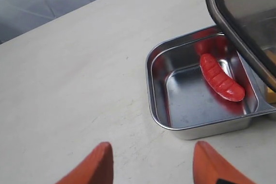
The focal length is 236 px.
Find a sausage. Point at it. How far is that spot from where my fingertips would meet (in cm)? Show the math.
Where the fingertips would meet: at (153, 160), depth ≈ 12.0 cm
Sausage: at (221, 78), depth ≈ 33.4 cm
Forward = object depth − fingertip depth = 33.4 − 12.0 = 21.4 cm
Right of the fingertips ≈ 9.9 cm
Down from the fingertips ≈ -5.8 cm
Distance = √(forward² + right² + down²) = √(21.4² + 9.9² + (-5.8)²) = 24.3 cm
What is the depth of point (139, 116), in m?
0.380
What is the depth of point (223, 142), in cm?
31.7
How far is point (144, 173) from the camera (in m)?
0.329
